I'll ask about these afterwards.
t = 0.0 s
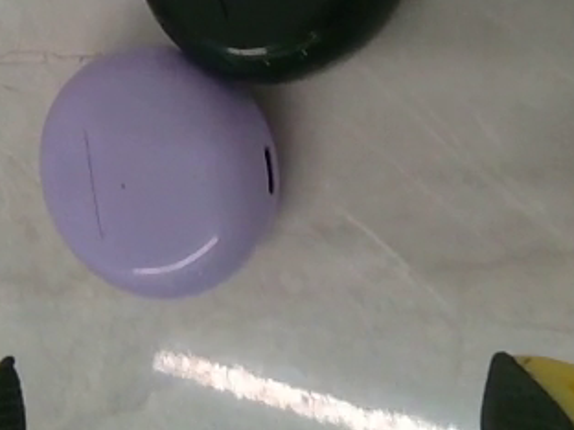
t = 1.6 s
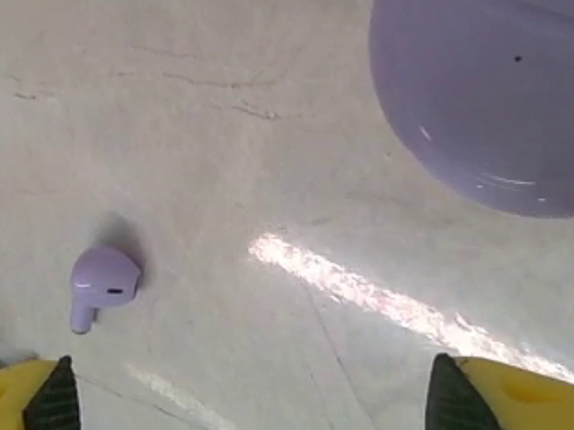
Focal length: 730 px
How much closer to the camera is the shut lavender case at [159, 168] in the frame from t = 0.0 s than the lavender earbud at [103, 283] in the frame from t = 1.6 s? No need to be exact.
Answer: 2 inches
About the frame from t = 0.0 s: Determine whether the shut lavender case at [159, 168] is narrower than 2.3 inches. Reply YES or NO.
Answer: YES
